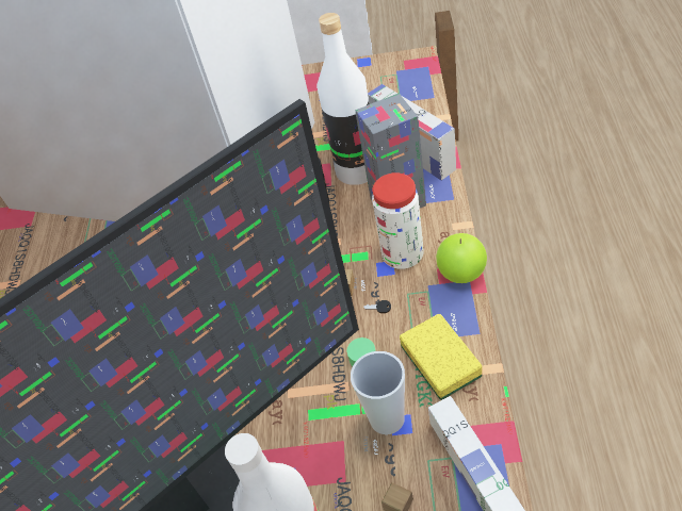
[request] How far into the scene is the jar at (398,220), counting from the camera? Reply in plain English.
[reply] Looks like 1.069m.
[request] Please report the distance between the lens and the spot at pixel (336,139). Reply in plain English.
[reply] Somewhere near 1.223m.
[request] What depth would a depth sensor at the camera report for the spot at pixel (299,391)? Reply in plain English.
[reply] It's 1.051m away.
